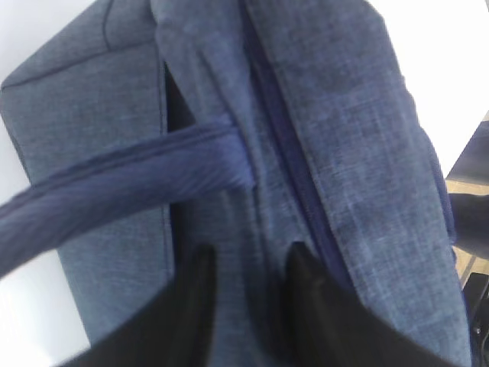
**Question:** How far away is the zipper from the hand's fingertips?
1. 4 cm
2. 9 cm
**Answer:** 1

